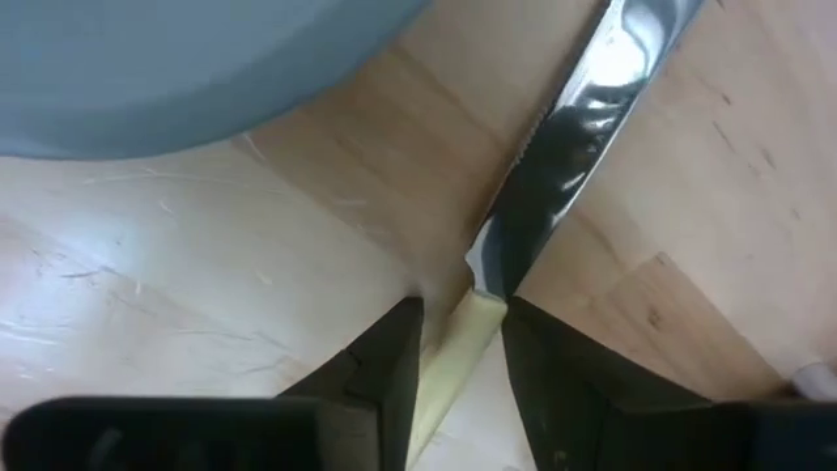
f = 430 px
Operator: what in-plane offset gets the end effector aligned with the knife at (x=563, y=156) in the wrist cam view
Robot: right: 1.7 centimetres, up: 4.2 centimetres
